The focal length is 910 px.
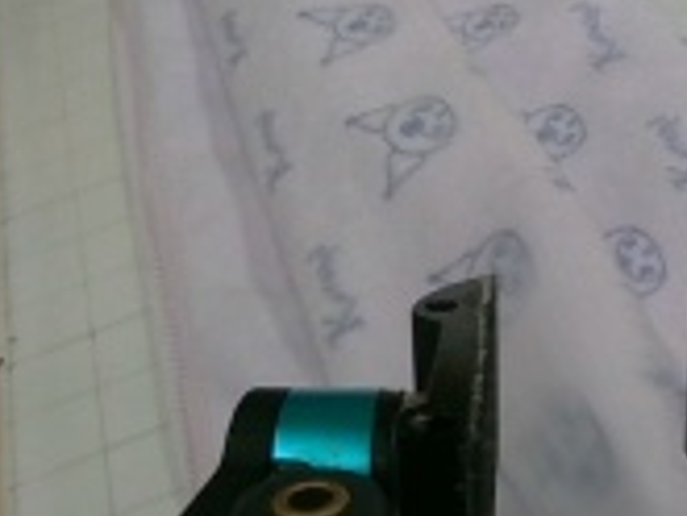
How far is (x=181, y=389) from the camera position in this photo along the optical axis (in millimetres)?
242

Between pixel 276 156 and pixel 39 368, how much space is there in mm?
86

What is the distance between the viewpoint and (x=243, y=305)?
0.833 ft

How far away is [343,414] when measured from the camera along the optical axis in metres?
0.082

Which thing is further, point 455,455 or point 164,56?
point 164,56

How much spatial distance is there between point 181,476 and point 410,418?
0.526 feet

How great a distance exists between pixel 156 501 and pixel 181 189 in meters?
0.105

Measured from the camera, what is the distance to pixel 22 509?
23.3 cm

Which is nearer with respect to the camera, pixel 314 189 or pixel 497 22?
pixel 314 189

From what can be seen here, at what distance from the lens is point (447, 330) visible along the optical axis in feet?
0.297

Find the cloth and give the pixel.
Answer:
(455,89)

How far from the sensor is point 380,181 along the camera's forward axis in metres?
0.228

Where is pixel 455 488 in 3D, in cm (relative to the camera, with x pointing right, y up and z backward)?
(0.9, -1.9, -7.4)

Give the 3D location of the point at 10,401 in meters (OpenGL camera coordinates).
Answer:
(-0.087, -0.039, -0.256)

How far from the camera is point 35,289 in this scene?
0.282 meters

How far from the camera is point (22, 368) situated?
263 millimetres

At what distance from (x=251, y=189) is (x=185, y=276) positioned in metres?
0.034

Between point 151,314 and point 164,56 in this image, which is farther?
point 164,56
